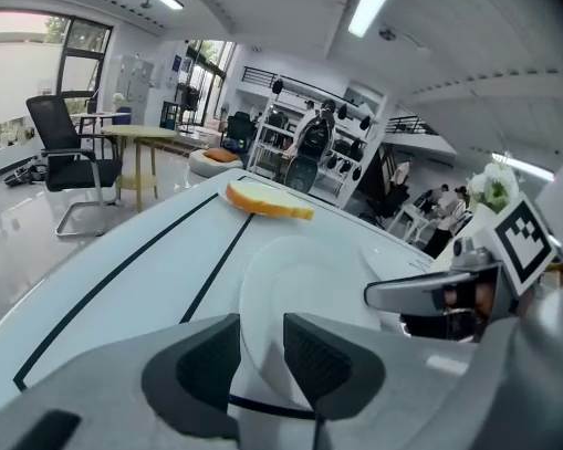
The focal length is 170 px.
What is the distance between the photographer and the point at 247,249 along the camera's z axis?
192mm

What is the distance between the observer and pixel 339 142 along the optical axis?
282.8 centimetres

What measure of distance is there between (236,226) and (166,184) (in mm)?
2258

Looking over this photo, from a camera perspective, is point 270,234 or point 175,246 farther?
point 270,234

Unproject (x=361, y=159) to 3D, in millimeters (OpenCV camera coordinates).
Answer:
(1568, -1274, 3057)

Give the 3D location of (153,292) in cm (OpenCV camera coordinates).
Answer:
(-10.2, 5.4, 10.5)

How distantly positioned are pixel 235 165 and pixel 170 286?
281.2 centimetres

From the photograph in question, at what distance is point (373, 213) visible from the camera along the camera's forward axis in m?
3.802

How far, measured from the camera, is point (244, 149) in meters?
3.171

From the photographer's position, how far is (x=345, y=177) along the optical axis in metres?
3.365

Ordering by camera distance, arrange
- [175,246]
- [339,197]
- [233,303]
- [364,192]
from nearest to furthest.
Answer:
[233,303]
[175,246]
[339,197]
[364,192]

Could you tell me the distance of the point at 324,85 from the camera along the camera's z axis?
6.402m

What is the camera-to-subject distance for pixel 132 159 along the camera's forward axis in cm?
212.9

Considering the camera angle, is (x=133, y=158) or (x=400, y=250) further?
(x=133, y=158)

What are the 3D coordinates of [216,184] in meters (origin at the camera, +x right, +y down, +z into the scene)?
(-0.130, -0.084, 0.316)

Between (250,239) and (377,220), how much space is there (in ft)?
13.687

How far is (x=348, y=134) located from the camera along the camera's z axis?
272.5 centimetres

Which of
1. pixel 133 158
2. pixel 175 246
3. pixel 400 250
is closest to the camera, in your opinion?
pixel 175 246

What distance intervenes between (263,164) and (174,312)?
276.1cm

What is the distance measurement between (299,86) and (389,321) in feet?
11.170

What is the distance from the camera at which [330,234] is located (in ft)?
1.049

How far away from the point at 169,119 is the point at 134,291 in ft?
18.464

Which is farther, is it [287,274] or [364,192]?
[364,192]
